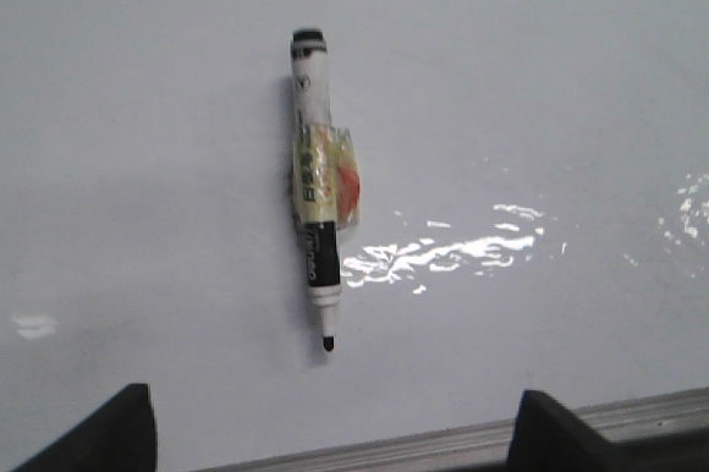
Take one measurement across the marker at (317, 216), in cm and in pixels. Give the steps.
Real span: about 13.2 cm
Opposite edges: (306, 29), (325, 349)
Span in the image = sqrt((325 - 306)^2 + (349 - 29)^2) = 321 px
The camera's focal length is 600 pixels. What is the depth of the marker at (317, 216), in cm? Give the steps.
Depth = focal length * real span / span in the image = 600 * 13.2 / 321 = 24.7 cm
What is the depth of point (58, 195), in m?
0.266
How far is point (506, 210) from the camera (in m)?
0.279
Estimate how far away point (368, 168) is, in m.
0.274
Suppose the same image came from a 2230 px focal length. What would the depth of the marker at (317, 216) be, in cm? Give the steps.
Depth = focal length * real span / span in the image = 2230 * 13.2 / 321 = 91.7 cm
